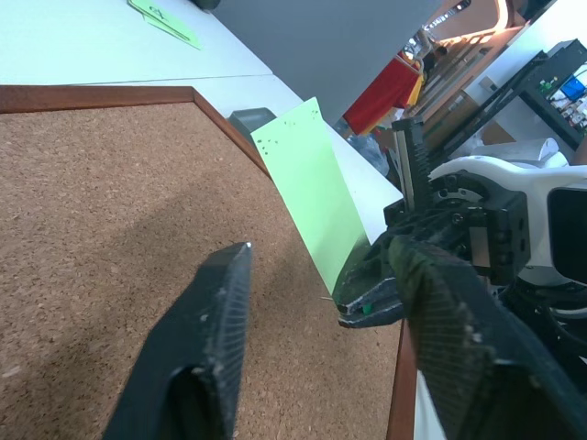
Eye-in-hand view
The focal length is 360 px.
how far is the point at (289, 181) from the point at (286, 141) in real life
approx. 1.5 cm
Who's farther from the camera here, the point at (286, 141) or the point at (22, 96)?
the point at (22, 96)
Need depth of the point at (128, 335) from the camera.
approx. 14.2 cm
